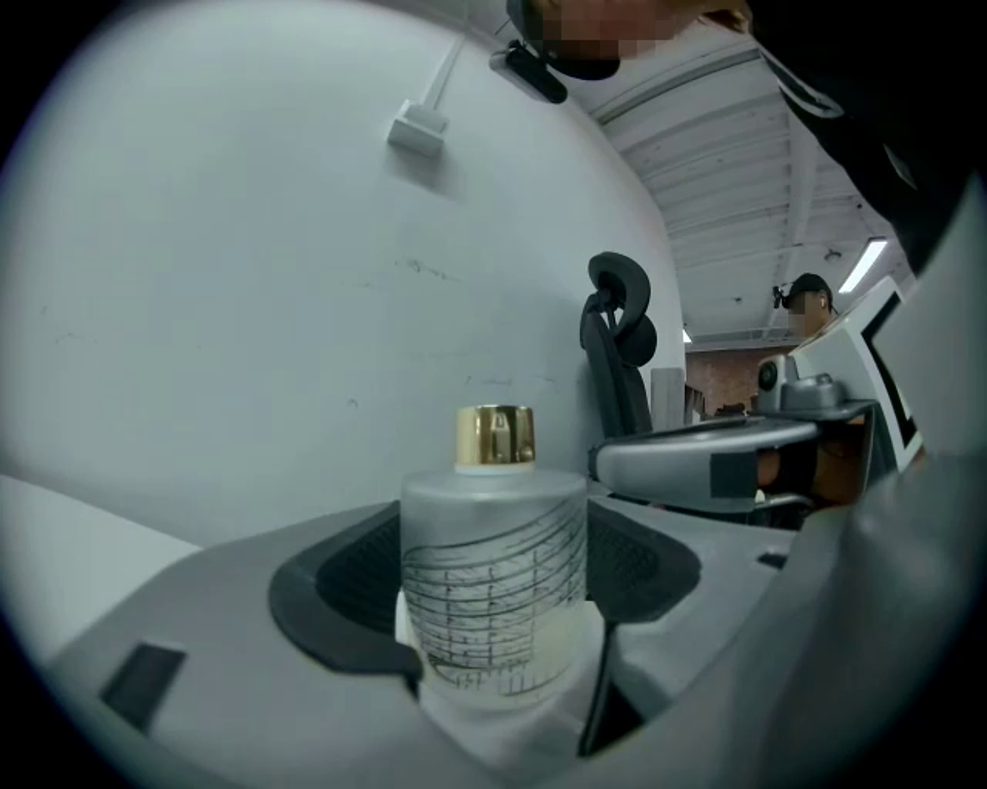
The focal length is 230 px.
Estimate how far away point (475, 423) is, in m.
0.08
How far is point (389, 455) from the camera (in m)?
0.27
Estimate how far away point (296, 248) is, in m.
0.19
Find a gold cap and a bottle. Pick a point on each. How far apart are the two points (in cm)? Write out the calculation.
Gold cap: pixel (495, 435), depth ~ 7.5 cm
Bottle: pixel (495, 580), depth ~ 5.6 cm
Offset across the image ~ 4.0 cm
Depth offset = 7.5 - 5.6 = 1.9 cm
Total distance = sqrt(offset across the image**2 + depth offset**2) = sqrt(4.0**2 + 1.9**2) = 4.4 cm
